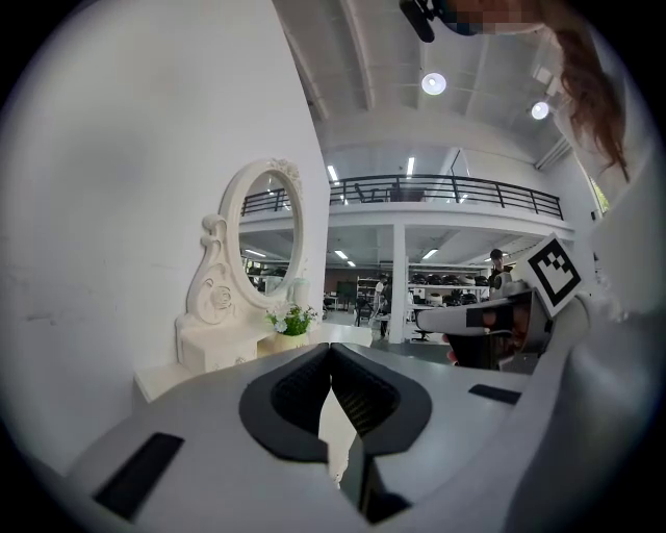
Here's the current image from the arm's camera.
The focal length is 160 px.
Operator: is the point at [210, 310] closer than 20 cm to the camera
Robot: nope
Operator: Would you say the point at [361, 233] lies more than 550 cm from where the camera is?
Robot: nope
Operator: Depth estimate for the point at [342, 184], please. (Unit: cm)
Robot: roughly 373.5 cm
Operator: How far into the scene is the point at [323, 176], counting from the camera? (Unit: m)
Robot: roughly 1.306 m
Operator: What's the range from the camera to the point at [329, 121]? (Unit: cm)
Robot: roughly 339.3 cm
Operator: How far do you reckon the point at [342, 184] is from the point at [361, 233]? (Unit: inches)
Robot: roughly 53.7 in
